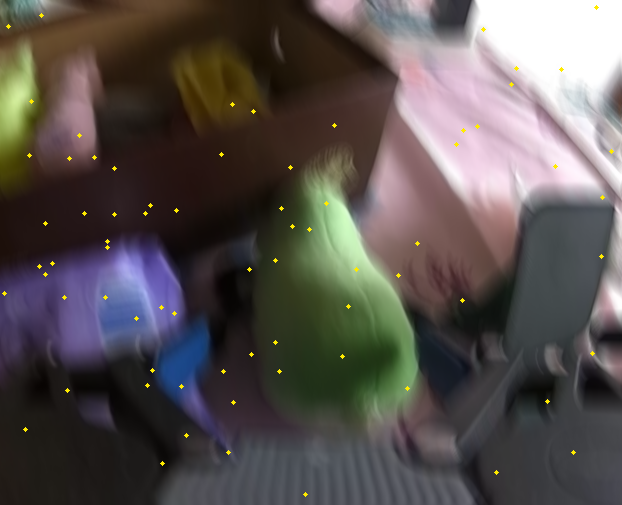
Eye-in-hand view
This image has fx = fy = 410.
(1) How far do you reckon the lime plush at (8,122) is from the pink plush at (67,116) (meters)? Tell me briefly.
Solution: 0.054m or so.
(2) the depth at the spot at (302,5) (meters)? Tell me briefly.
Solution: 0.278m, roughly.
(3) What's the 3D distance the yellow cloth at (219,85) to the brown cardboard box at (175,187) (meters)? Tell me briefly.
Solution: Around 0.152m.
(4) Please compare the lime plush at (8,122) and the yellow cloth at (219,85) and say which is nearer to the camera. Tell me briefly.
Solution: The lime plush is in front.
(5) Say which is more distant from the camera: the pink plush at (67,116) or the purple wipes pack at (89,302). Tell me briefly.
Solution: The pink plush sits farther back.
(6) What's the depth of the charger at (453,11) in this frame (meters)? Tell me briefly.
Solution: The camera is 0.431m from the charger at (453,11).
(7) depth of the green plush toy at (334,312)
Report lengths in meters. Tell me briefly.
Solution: It's roughly 0.162m from the lens.
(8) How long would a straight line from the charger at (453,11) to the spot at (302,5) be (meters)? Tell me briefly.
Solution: I get 0.271m.
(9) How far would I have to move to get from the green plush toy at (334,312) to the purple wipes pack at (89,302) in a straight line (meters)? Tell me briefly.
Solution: Close to 0.106m.
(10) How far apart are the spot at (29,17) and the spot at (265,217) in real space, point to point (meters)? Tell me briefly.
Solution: 0.261m
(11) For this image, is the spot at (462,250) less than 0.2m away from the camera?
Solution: No.
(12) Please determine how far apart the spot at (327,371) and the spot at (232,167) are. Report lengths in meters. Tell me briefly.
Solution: roughly 0.103m
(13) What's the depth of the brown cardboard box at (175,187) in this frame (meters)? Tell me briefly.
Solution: It's about 0.177m away.
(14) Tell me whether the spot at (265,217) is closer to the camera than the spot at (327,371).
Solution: No.
